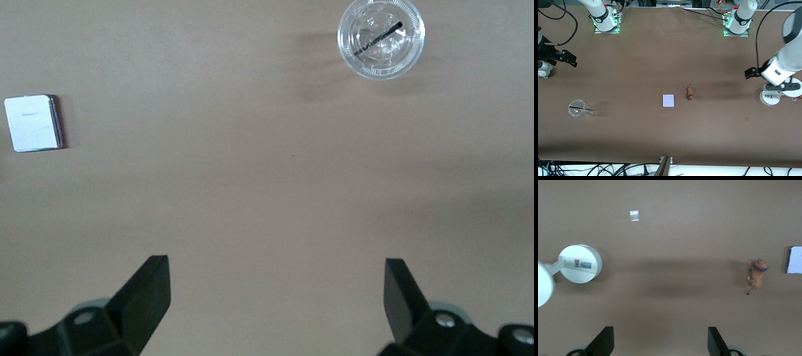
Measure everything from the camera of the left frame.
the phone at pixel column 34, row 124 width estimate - 3.1 inches
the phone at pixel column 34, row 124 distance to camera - 22.5 inches
